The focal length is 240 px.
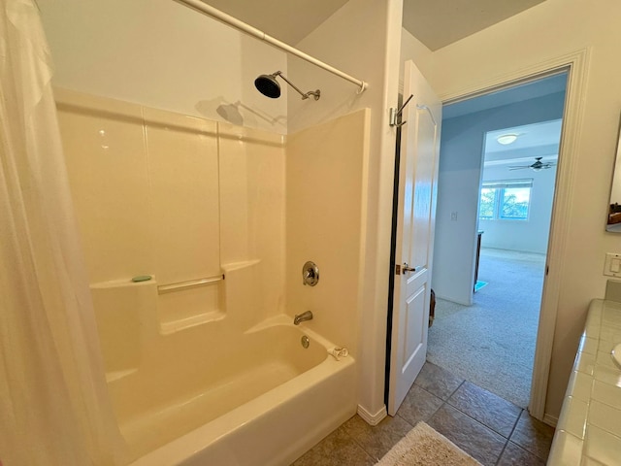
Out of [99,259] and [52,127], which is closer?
[52,127]

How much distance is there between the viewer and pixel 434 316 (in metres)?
2.65

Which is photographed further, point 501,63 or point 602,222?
point 501,63

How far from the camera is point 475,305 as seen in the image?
304cm

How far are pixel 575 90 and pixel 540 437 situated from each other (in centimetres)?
190

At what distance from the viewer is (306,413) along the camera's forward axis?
3.99ft

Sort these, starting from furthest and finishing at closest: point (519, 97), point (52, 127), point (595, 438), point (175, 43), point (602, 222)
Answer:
point (519, 97)
point (175, 43)
point (602, 222)
point (52, 127)
point (595, 438)

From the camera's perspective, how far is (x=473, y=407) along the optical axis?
5.04ft

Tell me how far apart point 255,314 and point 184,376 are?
1.87ft

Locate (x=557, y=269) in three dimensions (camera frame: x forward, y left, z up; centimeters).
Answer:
(132, -138, -20)

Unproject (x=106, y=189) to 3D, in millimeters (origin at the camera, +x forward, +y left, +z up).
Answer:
(1261, 1091, 231)

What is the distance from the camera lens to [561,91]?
2.36 metres

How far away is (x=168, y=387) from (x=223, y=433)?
0.74 metres

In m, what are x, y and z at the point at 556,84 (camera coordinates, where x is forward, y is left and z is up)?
(2.16, -2.25, 1.36)

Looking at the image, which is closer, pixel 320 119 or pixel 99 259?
pixel 99 259

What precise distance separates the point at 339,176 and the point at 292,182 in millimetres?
498

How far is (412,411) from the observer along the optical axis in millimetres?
1513

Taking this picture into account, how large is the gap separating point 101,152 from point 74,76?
0.37 metres

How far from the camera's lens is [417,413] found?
4.91 feet

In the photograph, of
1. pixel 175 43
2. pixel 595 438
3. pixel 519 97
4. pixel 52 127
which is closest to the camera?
pixel 595 438

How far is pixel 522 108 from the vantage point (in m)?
2.56

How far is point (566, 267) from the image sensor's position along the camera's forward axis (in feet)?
4.29

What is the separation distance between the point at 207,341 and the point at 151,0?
207 cm
